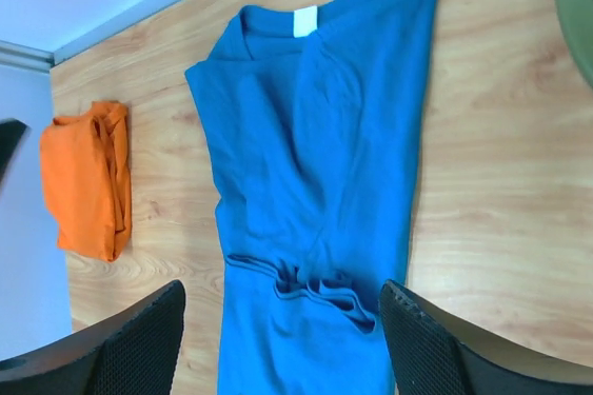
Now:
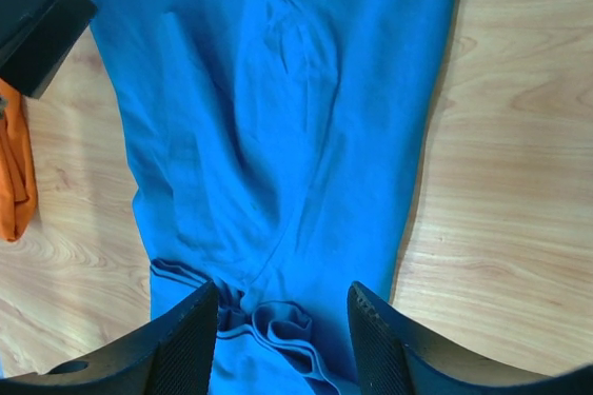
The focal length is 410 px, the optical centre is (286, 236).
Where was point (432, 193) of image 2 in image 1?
[429, 170]
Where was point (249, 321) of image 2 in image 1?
[304, 287]
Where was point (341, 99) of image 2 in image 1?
[365, 117]
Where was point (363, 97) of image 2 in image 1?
[379, 113]
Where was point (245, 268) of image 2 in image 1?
[301, 246]
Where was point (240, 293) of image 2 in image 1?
[296, 268]
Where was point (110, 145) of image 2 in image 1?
[196, 176]
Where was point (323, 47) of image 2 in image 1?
[351, 85]
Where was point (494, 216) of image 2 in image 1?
[472, 179]
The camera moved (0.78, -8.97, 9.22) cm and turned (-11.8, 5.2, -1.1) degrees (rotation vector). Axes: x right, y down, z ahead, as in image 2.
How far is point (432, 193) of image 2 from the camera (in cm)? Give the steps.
Match in image 1: (429, 170)
Lens distortion: small
With the camera's turn undone = (429, 170) rotated by (11.8, -5.2, 1.1) degrees = (397, 85)
Parallax in y = 85 - 193 = -108 px
Pixels from centre = 85 - 236 = -151 px
Depth = (focal length * move down - pixels from centre * move ahead) / parallax = (410 * (-8.97) - (-151) * 9.22) / (-108) = (-3677.7 - (-1392.22)) / (-108) = -2285.48 / (-108) = 21.2 cm
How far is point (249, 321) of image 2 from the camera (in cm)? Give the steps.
Match in image 1: (304, 287)
Lens distortion: small
With the camera's turn undone = (304, 287) rotated by (11.8, -5.2, 1.1) degrees = (266, 202)
Parallax in y = 202 - 321 = -119 px
Pixels from centre = 202 - 236 = -34 px
Depth = (focal length * move down - pixels from centre * move ahead) / parallax = (410 * (-8.97) - (-34) * 9.22) / (-119) = (-3677.7 - (-313.48)) / (-119) = -3364.22 / (-119) = 28.3 cm
